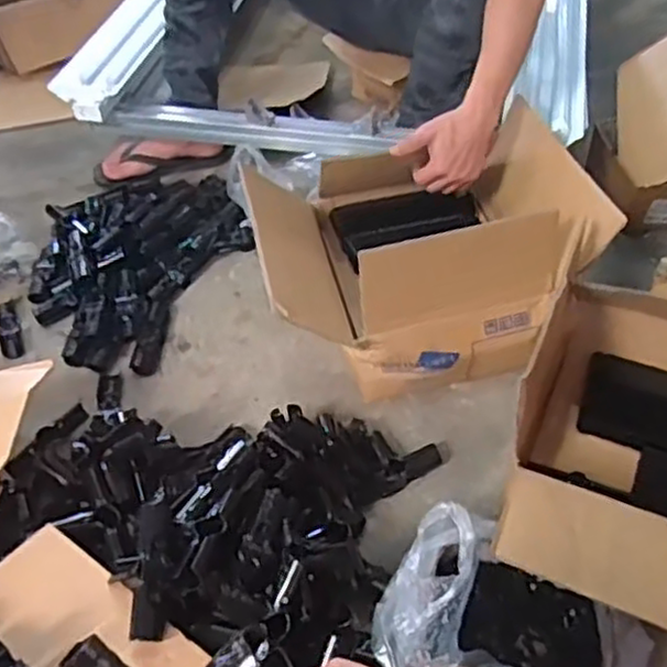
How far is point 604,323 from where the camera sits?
41.79 inches

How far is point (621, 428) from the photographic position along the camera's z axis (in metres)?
0.997

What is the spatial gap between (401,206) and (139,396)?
50.5cm

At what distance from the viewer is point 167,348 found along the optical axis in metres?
1.176

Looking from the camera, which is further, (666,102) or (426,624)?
(666,102)

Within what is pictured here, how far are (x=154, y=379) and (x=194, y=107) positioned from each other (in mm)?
522

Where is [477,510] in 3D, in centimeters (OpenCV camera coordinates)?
(18.2, 22.4, 95.5)

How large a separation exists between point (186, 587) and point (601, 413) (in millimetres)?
586

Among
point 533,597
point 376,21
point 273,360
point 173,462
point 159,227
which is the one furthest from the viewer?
point 376,21

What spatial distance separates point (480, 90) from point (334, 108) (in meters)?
0.660

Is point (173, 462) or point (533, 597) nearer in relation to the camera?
point (533, 597)

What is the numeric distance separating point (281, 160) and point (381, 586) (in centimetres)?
76.5

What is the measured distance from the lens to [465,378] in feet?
3.637

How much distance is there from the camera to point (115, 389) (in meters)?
1.122

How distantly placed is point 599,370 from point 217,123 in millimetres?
752

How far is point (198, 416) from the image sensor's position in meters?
1.077

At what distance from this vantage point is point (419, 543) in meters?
0.821

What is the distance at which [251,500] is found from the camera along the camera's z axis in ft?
2.691

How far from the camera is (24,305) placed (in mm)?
1236

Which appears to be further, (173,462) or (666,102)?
(666,102)

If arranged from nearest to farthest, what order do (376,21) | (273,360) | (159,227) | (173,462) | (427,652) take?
1. (427,652)
2. (173,462)
3. (273,360)
4. (159,227)
5. (376,21)

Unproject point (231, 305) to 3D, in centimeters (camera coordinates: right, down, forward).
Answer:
(-16.1, -4.4, 123.2)

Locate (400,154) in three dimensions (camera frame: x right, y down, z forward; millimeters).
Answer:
(90, -239, 1036)
